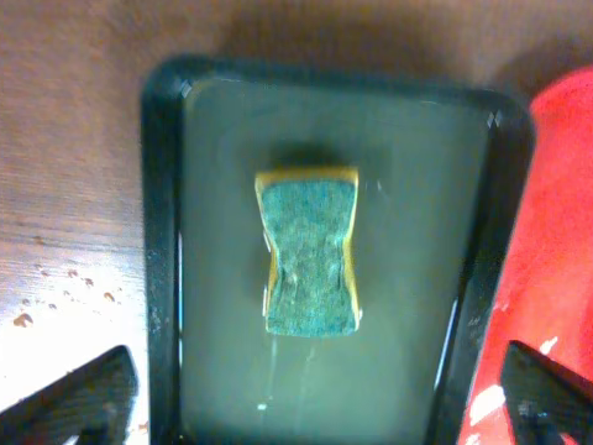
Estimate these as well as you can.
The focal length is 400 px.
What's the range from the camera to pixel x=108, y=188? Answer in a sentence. The depth is 25.2 cm.
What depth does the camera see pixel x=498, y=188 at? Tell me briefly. About 21.2 cm from the camera.
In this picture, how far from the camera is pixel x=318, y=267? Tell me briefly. About 22.1 cm.
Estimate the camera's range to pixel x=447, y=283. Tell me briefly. 24.5 cm from the camera.
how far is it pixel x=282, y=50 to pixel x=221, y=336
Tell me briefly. Straight line: 18.2 cm.
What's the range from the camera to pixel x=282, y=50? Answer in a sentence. The depth is 22.1 cm.
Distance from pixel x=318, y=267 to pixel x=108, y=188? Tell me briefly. Estimated: 13.9 cm.
